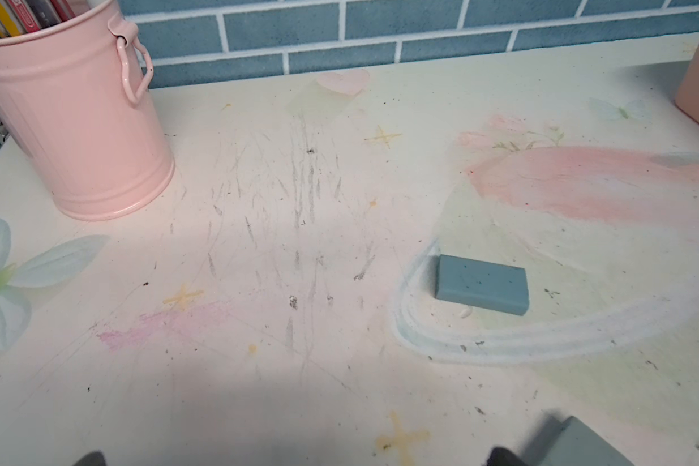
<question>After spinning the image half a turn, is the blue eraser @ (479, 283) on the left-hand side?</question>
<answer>yes</answer>
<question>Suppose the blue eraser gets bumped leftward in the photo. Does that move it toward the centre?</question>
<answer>yes</answer>
